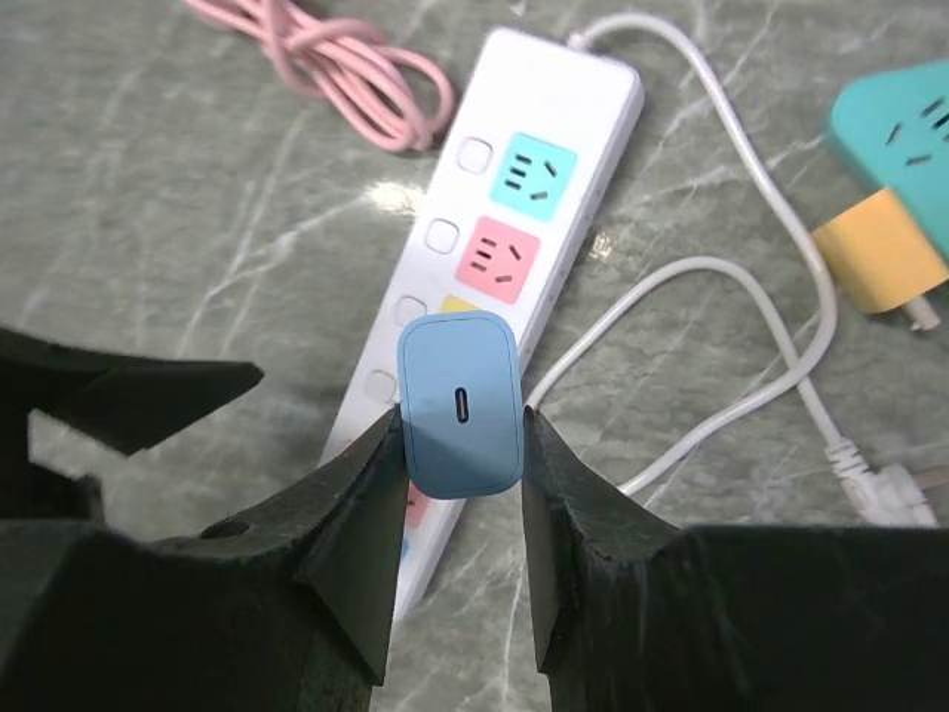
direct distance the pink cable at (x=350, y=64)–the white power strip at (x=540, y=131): 4.0 inches.
